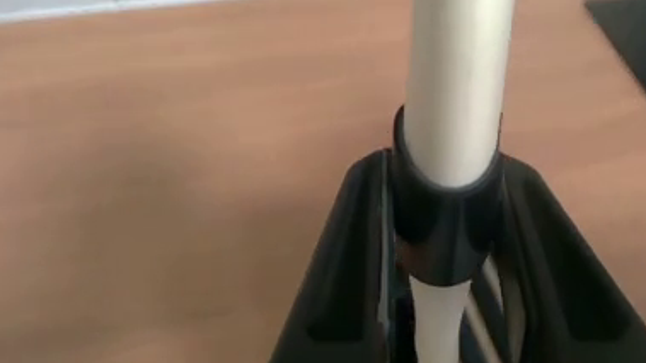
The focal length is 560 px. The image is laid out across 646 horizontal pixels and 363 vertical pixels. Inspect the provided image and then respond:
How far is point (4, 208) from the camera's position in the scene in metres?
0.465

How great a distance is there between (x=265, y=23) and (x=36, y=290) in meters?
0.331

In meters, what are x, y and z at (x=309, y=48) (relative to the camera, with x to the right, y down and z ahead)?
(-0.011, -0.135, 0.579)

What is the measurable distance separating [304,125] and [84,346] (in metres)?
0.251

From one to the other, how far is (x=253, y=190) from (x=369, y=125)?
0.409 ft

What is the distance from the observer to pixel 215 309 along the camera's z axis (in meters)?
0.424

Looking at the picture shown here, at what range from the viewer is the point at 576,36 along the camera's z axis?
2.010 feet

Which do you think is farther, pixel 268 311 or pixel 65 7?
pixel 65 7

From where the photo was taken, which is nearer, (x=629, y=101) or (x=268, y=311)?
(x=268, y=311)

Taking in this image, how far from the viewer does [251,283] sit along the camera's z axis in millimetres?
436

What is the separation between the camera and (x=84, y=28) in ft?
1.903

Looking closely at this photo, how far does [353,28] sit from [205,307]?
33.1 cm

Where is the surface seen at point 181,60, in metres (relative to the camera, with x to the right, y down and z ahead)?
(-0.132, -0.116, 0.562)

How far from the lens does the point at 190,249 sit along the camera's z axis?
1.477 feet

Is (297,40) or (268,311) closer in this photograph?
(268,311)

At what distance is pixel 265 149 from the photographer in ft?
1.662

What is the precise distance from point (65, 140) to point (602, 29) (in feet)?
1.850

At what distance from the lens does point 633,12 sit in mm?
627

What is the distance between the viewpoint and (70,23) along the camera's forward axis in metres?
0.584

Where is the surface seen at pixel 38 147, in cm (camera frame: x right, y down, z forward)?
(-23.2, -2.8, 49.9)

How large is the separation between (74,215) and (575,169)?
1.432 feet
